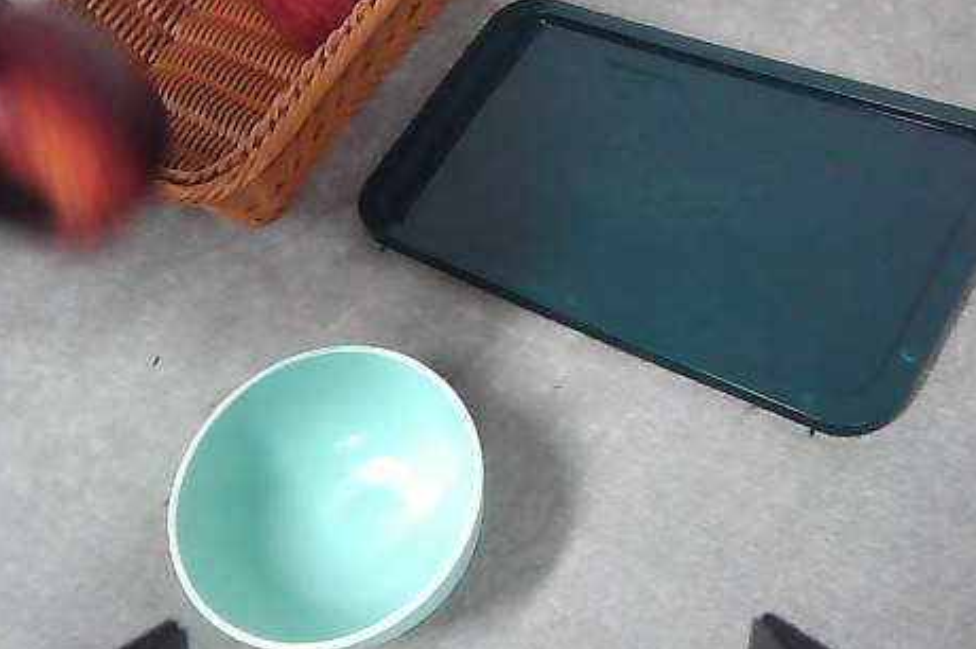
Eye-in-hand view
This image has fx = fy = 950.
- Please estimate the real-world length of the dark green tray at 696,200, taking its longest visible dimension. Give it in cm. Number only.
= 27.4
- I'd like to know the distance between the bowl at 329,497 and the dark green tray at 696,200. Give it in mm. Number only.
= 211
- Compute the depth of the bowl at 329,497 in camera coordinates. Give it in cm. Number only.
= 40.8
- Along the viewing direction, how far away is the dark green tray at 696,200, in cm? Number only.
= 43.2
